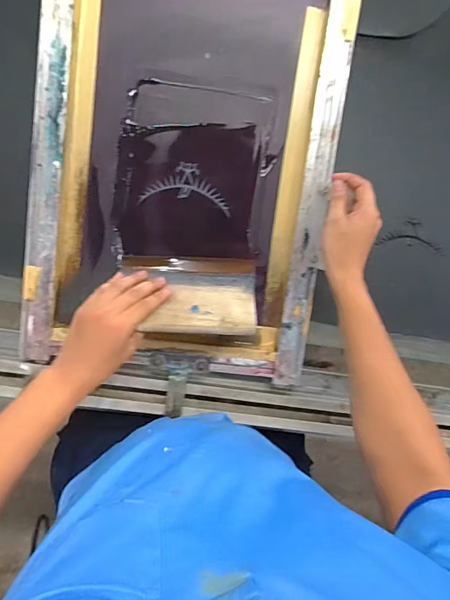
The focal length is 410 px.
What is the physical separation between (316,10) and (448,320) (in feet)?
1.702

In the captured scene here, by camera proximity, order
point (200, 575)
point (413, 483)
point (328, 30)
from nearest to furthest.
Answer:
1. point (200, 575)
2. point (413, 483)
3. point (328, 30)

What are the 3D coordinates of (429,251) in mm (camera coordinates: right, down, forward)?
(338, -80, 653)

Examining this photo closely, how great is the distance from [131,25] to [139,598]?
59.2 centimetres

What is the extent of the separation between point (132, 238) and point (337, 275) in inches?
11.50

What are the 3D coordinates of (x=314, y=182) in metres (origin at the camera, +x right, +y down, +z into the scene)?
(0.124, -0.163, 0.549)

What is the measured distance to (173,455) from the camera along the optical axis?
38.6 cm

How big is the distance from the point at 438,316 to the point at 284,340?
11.47 inches

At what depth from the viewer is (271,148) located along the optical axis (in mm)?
560

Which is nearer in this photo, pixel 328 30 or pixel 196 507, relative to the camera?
pixel 196 507

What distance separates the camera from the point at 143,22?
512 mm

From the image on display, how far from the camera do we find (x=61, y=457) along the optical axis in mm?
589

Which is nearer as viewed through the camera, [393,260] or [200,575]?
[200,575]

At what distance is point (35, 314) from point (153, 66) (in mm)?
371

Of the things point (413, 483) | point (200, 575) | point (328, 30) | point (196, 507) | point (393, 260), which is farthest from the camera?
point (393, 260)

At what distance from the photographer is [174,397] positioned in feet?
1.929

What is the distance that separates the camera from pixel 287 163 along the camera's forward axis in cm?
56.1

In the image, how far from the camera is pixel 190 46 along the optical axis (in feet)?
1.730

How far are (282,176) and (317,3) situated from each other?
227 millimetres

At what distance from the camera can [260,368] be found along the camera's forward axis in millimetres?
600

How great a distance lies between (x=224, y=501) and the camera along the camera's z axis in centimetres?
32.4

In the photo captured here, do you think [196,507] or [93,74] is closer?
[196,507]

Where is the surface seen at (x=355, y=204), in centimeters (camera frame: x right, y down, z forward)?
(16.6, -12.1, 50.3)
